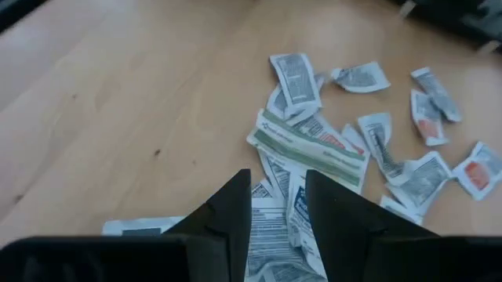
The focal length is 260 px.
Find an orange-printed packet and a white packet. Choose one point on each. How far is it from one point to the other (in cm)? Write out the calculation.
Orange-printed packet: at (426, 114), depth ≈ 23.2 cm
White packet: at (361, 78), depth ≈ 23.2 cm
Offset in the image plane ≈ 6.8 cm
Depth offset = 23.2 - 23.2 = 0.0 cm
Total distance = sqrt(offset in the image plane^2 + depth offset^2) = sqrt(6.8^2 + 0.0^2) = 6.8 cm
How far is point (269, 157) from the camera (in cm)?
17.5
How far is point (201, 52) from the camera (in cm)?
21.0
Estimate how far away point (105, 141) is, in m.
0.161
